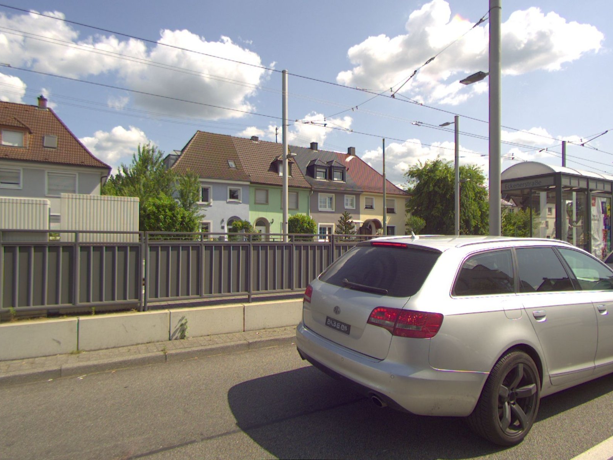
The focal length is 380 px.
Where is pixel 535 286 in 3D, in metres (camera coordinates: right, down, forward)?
(2.16, 0.51, 3.56)

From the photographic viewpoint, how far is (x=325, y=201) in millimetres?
37549

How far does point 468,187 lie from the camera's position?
39.5 meters

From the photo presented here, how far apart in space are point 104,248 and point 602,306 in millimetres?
5258

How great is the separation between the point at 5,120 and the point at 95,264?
2838 cm

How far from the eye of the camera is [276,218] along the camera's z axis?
34526 millimetres

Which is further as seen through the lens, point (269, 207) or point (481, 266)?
point (269, 207)

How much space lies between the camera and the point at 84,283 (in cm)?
439

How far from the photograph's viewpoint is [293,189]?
35518 mm

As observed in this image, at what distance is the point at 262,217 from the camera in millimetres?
33992

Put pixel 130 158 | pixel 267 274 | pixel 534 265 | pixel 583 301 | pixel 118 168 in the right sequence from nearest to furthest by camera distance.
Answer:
pixel 583 301, pixel 534 265, pixel 267 274, pixel 118 168, pixel 130 158

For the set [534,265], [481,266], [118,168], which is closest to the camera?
[534,265]

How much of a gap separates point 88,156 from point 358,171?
2626 cm

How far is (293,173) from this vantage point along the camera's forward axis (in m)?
36.6

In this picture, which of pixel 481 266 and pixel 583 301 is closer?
pixel 583 301

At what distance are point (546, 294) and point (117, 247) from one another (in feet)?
15.1

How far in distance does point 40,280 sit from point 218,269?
2.01m

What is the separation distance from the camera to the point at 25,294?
4084 mm

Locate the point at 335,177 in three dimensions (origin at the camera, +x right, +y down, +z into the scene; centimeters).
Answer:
(300, -520, 3915)

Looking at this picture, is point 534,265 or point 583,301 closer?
point 583,301

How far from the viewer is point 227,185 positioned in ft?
105

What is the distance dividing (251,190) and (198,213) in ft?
27.6

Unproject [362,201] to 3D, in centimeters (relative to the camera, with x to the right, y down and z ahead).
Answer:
(591, -290, 3975)
